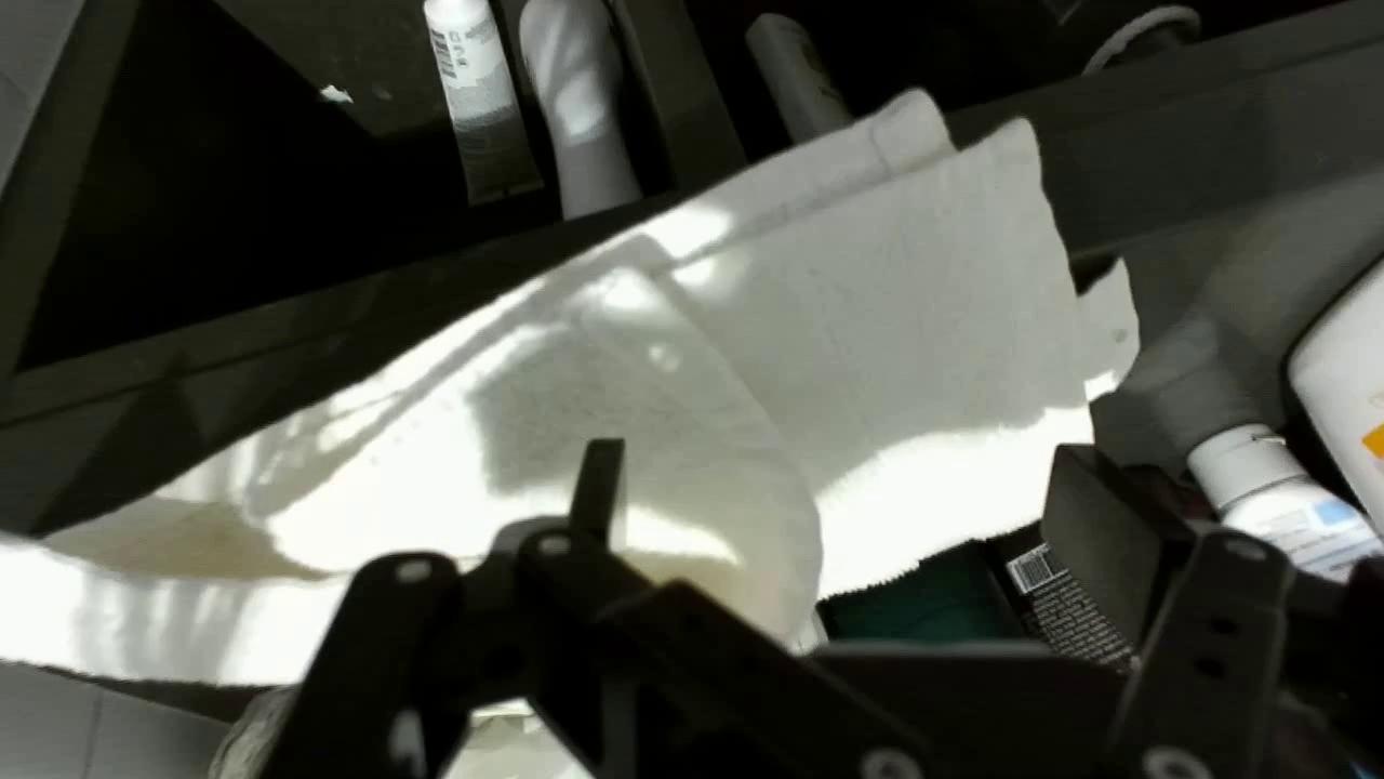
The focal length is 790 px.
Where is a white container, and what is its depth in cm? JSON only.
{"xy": [468, 41], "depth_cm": 38.0}
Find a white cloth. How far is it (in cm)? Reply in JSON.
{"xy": [828, 339], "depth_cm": 17.3}
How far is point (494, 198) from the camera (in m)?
0.476
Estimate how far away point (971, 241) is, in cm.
16.5
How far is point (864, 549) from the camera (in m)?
0.208
